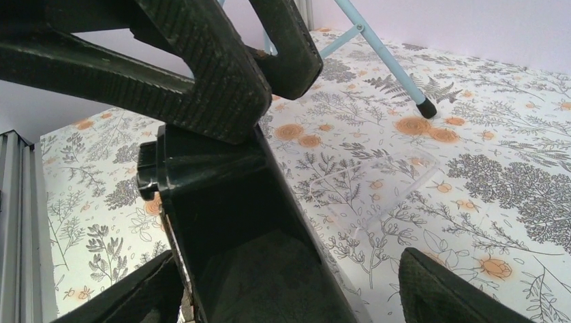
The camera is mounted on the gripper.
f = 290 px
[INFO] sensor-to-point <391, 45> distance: 636 mm
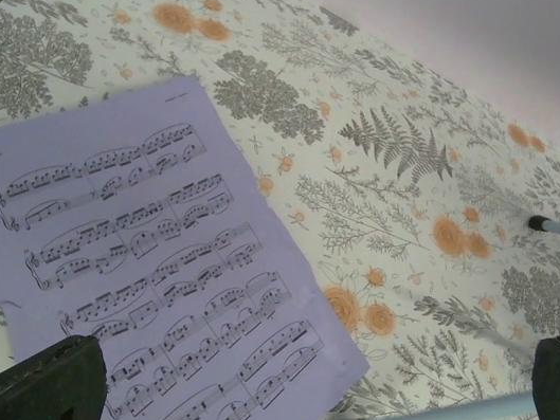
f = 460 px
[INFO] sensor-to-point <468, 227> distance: 504 mm
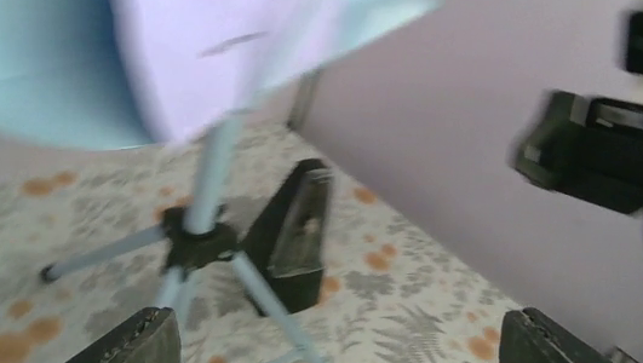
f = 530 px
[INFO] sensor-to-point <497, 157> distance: 882 mm
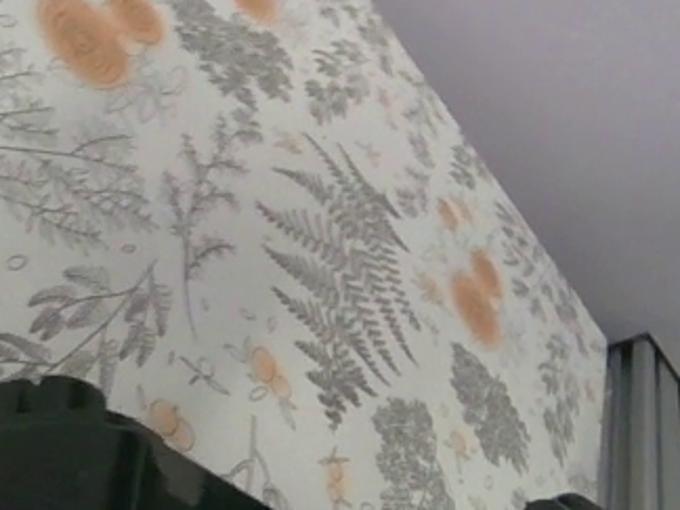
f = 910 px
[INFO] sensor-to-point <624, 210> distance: 659 mm
